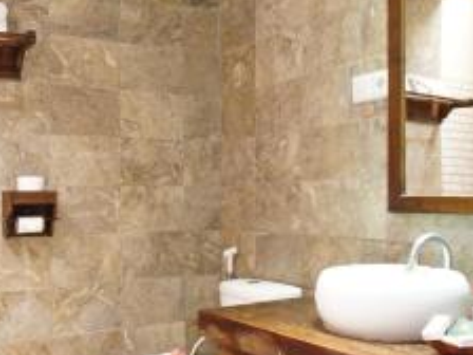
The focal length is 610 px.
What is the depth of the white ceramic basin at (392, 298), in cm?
156.4
